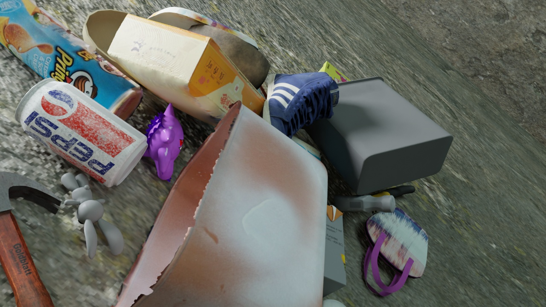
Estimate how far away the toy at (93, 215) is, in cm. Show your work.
Edge pixels: (77, 174), (116, 255)
Actual size ~ 10.2 cm
Size in pixels = sqrt((116 - 77)**2 + (255 - 174)**2) = 90 px
Focal length ~ 390 px
Depth = focal length * actual size / size in pixels = 390 * 10.2 / 90 = 44.2 cm
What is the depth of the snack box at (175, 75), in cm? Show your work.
Edge pixels: (118, 26), (260, 113)
Actual size ~ 24.1 cm
Size in pixels = sqrt((260 - 118)**2 + (113 - 26)**2) = 167 px
Depth = focal length * actual size / size in pixels = 390 * 24.1 / 167 = 56.3 cm
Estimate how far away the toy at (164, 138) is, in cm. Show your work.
Edge pixels: (170, 103), (168, 181)
Actual size ~ 10.7 cm
Size in pixels = sqrt((170 - 168)**2 + (181 - 103)**2) = 78 px
Depth = focal length * actual size / size in pixels = 390 * 10.7 / 78 = 53.5 cm
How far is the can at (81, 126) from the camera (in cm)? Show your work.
Edge pixels: (26, 92), (134, 167)
Actual size ~ 16.1 cm
Size in pixels = sqrt((134 - 26)**2 + (167 - 92)**2) = 131 px
Depth = focal length * actual size / size in pixels = 390 * 16.1 / 131 = 47.9 cm
